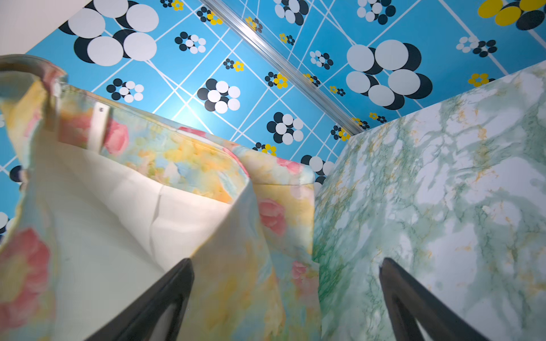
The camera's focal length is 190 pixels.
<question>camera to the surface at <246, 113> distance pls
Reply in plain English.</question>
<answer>That's 672 mm.</answer>
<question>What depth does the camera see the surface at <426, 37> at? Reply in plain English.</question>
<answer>Maybe 392 mm.</answer>
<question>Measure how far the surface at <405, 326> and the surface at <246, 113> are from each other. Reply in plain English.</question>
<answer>656 mm</answer>
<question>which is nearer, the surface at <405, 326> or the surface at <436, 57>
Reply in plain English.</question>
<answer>That would be the surface at <405, 326>.</answer>
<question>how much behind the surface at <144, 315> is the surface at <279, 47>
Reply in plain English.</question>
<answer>The gap is 601 mm.</answer>
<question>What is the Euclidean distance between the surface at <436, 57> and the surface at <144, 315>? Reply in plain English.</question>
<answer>They're about 569 mm apart.</answer>
